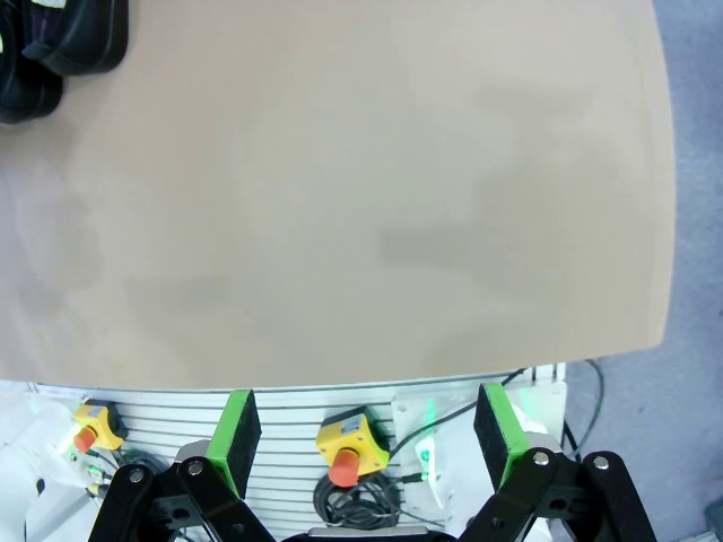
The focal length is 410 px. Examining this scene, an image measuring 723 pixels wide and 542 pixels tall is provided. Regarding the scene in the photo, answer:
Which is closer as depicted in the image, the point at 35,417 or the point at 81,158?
the point at 81,158

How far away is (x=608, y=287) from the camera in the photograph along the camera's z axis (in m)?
0.320

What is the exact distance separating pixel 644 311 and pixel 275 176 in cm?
35.8

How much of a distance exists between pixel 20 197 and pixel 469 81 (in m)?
0.506

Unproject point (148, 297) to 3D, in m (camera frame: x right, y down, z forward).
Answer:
(-0.218, 0.019, 0.383)

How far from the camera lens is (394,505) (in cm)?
58.8

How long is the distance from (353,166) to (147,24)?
242mm

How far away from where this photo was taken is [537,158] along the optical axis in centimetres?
29.3

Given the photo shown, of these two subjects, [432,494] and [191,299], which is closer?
[191,299]

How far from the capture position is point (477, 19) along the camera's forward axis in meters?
0.262

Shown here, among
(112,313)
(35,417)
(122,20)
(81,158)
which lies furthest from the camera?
(35,417)

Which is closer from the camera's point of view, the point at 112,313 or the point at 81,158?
the point at 81,158

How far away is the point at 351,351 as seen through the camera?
1.221 feet

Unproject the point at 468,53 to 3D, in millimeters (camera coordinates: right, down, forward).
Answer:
(82, -172, 273)

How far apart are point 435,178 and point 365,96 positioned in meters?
0.085

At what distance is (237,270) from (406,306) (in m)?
0.153

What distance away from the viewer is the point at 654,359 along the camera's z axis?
4.113 ft

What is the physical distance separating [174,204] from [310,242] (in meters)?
0.133

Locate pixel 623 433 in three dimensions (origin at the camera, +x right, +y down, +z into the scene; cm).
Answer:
(109.6, 64.3, 137.9)

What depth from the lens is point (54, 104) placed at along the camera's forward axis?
1.046ft

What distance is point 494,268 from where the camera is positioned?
0.328 m

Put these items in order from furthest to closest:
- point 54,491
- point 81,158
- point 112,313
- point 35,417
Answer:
1. point 35,417
2. point 54,491
3. point 112,313
4. point 81,158

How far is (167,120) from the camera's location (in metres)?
0.319
